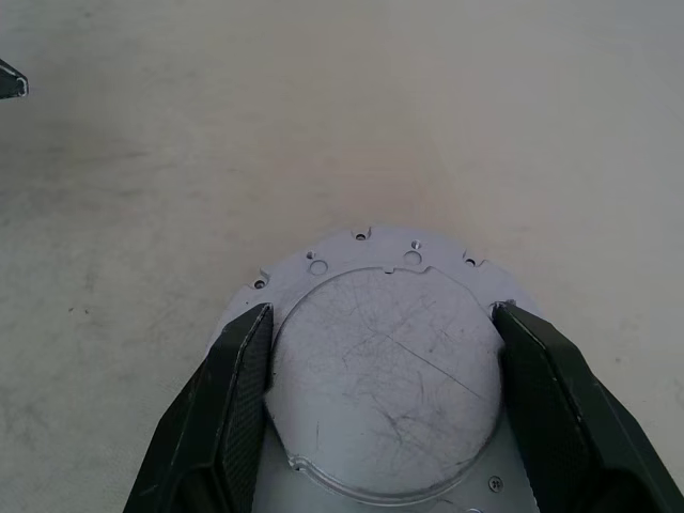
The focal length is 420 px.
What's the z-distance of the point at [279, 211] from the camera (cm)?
It's about 16.5 centimeters away.
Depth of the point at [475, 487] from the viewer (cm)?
The camera is 8.1 centimeters from the point at [475, 487].
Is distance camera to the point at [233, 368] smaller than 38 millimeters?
no
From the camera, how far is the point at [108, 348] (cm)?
Somewhere near 13.1 centimeters.
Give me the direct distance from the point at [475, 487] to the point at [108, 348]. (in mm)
approx 112 millimeters
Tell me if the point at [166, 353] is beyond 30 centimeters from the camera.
no
